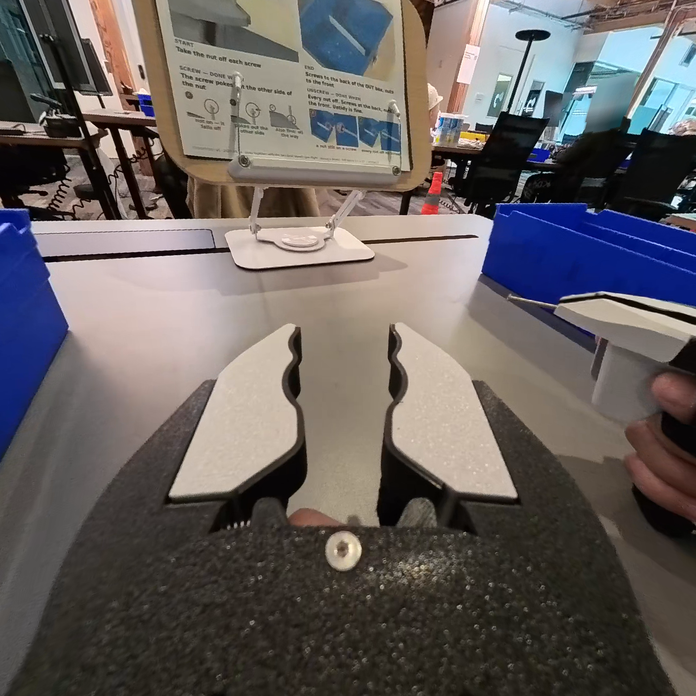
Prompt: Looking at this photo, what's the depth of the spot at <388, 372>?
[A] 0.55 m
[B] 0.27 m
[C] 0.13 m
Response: [B]

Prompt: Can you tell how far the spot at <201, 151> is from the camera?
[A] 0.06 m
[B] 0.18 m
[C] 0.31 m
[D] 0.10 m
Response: [C]

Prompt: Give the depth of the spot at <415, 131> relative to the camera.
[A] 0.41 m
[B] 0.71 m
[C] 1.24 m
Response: [A]

